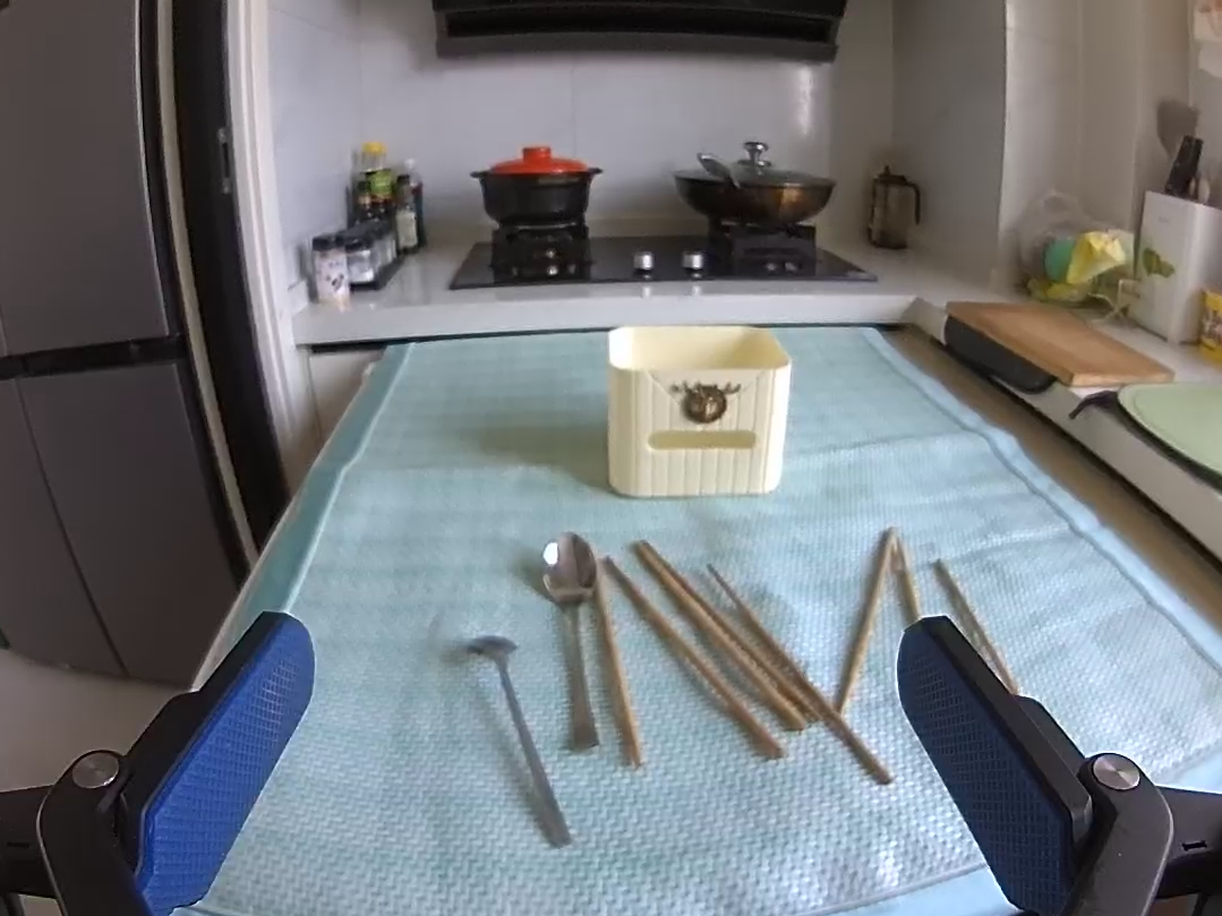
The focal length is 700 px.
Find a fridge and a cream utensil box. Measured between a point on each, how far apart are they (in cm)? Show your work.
Fridge: at (87, 420), depth ≈ 100.5 cm
Cream utensil box: at (698, 400), depth ≈ 59.4 cm
Gap in the image plane ≈ 99.9 cm
Depth gap = 100.5 - 59.4 = 41.1 cm
Straight-line distance = √(gap in the image plane² + depth gap²) = √(99.9² + 41.1²) = 108.0 cm
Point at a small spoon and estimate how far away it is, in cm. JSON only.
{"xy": [484, 644], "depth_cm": 46.2}
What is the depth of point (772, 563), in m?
0.54
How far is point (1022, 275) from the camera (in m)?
1.15
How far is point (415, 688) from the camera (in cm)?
42.1
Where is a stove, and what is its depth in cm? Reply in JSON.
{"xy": [735, 251], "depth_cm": 127.1}
